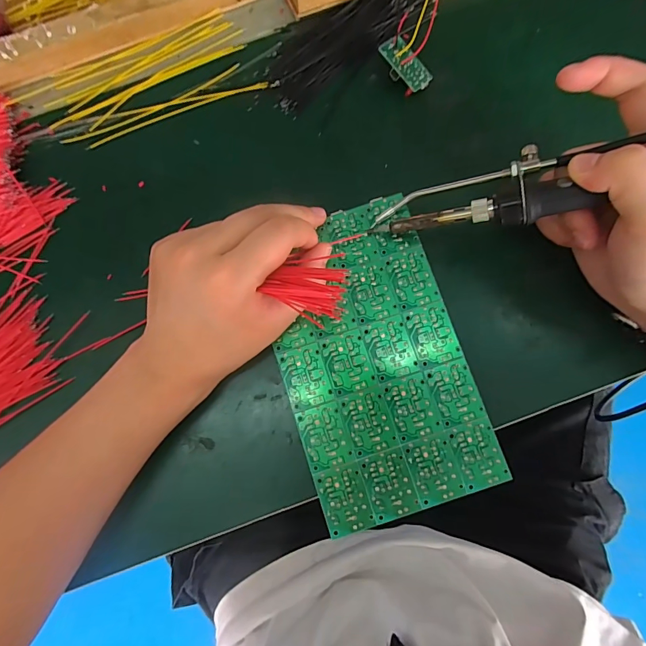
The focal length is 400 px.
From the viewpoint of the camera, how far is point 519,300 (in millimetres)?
246

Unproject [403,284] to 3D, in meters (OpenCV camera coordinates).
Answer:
(0.048, -0.023, 0.238)

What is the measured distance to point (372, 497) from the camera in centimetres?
21.8

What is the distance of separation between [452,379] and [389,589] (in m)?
0.216

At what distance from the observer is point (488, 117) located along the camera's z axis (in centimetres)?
26.8

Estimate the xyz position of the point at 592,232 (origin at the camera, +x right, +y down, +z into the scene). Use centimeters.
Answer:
(13.8, -4.6, 20.5)

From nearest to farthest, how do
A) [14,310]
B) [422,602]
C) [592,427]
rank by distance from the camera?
[14,310] < [422,602] < [592,427]

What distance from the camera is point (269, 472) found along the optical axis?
0.774 ft

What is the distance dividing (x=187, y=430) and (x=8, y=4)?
1.067 ft

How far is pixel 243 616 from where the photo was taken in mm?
367

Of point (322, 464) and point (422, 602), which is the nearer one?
point (322, 464)

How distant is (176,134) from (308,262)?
0.465 feet

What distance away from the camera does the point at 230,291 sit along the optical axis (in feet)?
0.598

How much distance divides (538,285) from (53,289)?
0.304 metres

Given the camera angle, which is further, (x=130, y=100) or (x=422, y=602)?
(x=422, y=602)

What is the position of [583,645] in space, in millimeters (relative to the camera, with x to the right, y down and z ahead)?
(205, 254, 317)

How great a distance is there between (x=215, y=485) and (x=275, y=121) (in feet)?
0.775

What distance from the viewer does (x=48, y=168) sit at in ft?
0.884

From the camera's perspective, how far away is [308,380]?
230 mm

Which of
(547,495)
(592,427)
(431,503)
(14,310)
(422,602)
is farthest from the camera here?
(592,427)

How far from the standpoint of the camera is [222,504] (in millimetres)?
235

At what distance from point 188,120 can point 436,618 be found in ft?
1.338

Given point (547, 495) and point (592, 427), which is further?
point (592, 427)
